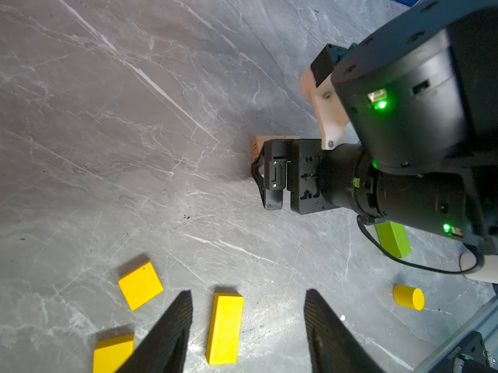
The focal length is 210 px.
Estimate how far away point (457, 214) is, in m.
0.112
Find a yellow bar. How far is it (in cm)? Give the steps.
Position in the image: (225, 328)
Edges: (209, 327), (240, 331)
Size in the image = √((240 - 209)² + (331 - 327)²) = 31 px
Real size ≈ 3.4 cm
Distance from the camera = focal length × real size / size in the image = 210 × 3.4 / 31 = 23.0 cm
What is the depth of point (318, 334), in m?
0.079
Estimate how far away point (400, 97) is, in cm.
8.9
